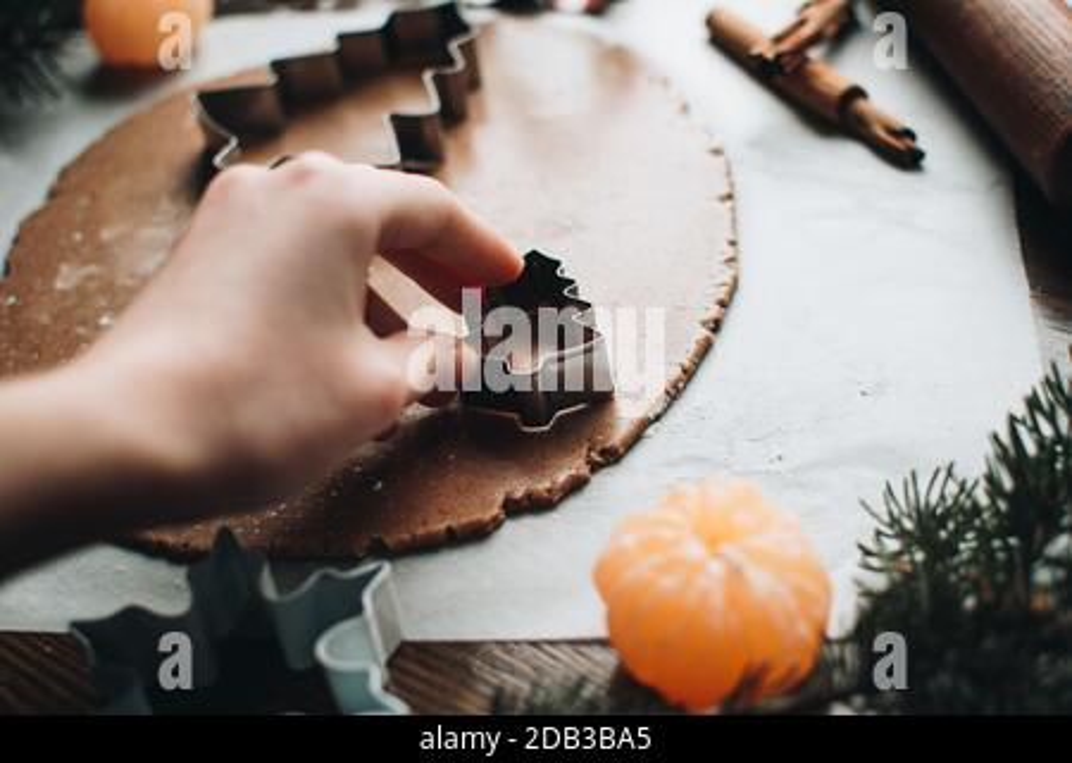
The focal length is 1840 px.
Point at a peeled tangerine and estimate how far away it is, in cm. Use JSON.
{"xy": [713, 597], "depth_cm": 39.6}
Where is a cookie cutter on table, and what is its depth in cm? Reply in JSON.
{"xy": [253, 613], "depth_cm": 44.2}
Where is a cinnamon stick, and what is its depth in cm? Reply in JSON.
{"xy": [820, 91], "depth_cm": 60.1}
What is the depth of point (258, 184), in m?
0.43
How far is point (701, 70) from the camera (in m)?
0.64
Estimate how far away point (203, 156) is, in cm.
62.4
